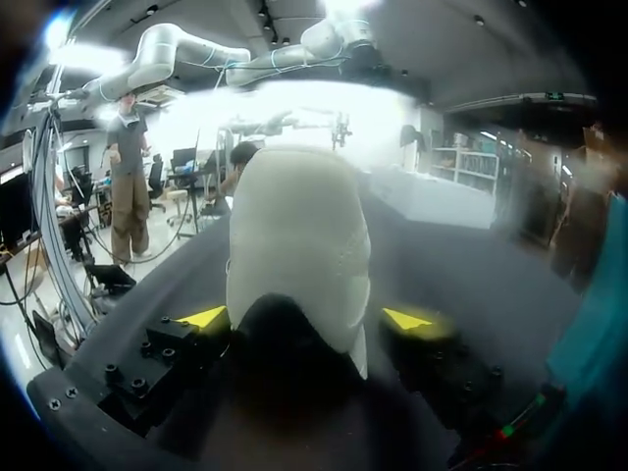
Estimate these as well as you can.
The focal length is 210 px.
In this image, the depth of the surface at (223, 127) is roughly 168.6 cm.
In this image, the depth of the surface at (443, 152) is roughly 380.9 cm.
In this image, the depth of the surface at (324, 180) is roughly 7.3 cm.
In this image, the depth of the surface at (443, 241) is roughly 31.2 cm.
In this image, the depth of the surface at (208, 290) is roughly 17.5 cm.
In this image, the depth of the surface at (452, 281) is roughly 19.7 cm.
